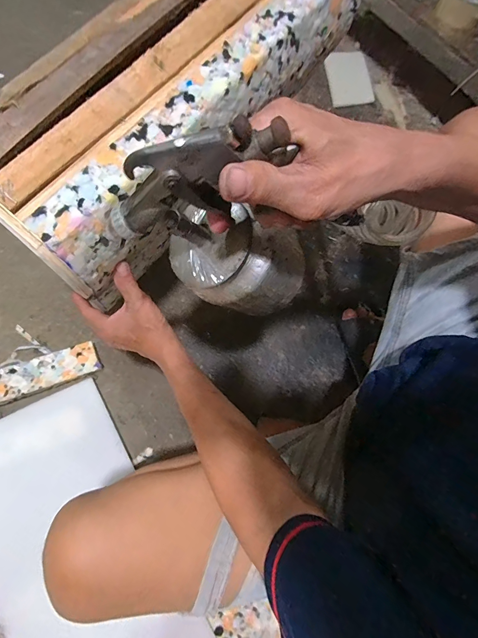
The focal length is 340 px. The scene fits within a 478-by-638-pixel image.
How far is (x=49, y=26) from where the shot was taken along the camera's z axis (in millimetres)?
903

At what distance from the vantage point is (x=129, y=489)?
0.332m

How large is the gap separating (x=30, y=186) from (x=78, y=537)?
0.316 m

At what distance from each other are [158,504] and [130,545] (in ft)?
0.137

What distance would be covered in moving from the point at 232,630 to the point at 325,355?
19.66 inches

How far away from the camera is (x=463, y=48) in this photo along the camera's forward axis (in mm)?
781

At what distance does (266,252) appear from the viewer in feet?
0.968

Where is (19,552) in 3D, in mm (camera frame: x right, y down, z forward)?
(-344, 364, 498)

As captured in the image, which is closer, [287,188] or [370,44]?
[287,188]

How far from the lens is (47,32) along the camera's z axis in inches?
35.43

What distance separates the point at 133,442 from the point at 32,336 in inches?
12.42

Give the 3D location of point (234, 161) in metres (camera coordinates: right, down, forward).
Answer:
(-0.003, -0.086, 0.186)

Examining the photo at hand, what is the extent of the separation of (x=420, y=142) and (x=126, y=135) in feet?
0.802

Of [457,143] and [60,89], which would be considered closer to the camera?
[457,143]

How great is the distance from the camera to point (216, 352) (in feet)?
2.376

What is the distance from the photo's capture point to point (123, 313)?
405 millimetres

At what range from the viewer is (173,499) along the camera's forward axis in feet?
1.109

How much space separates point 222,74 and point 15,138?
0.211m

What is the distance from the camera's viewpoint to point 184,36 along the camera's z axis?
337 mm

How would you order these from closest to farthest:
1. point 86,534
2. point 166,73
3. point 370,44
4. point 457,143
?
point 457,143, point 86,534, point 166,73, point 370,44

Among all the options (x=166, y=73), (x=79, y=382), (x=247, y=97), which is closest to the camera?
(x=166, y=73)

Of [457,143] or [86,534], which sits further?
[86,534]

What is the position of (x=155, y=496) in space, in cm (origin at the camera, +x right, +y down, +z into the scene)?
(-8.5, 17.7, 33.3)
